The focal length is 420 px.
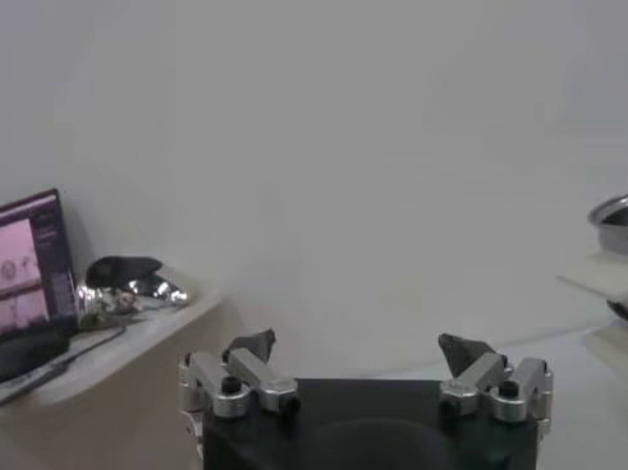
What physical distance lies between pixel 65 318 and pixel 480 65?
821 millimetres

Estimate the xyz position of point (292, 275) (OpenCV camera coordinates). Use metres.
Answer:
(-0.036, 0.069, 0.726)

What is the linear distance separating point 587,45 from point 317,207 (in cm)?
47.4

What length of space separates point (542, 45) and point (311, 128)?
0.375 meters

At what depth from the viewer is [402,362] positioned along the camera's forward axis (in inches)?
27.28

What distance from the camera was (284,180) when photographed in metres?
0.718

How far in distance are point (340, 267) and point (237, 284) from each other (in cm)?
18.7

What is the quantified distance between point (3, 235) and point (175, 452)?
20.78 inches

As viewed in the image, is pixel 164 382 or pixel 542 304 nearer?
pixel 542 304

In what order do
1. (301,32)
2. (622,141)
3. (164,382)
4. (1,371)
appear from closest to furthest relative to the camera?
(1,371) → (622,141) → (301,32) → (164,382)

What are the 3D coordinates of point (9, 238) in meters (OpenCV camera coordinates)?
(-0.577, 0.006, 0.833)

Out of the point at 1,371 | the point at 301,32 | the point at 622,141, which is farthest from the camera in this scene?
the point at 301,32

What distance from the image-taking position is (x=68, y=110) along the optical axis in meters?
0.808

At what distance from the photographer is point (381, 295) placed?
694 millimetres

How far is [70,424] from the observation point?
2.764 feet

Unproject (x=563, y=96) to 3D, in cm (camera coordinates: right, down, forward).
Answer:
(37.5, -20.9, 61.1)

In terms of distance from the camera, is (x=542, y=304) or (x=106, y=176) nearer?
(x=542, y=304)

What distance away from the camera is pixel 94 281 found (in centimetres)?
71.7

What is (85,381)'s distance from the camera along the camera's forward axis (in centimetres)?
42.5

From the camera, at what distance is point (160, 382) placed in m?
0.794

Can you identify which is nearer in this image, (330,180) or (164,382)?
(330,180)

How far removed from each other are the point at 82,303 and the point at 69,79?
1.349 ft

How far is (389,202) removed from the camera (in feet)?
2.233
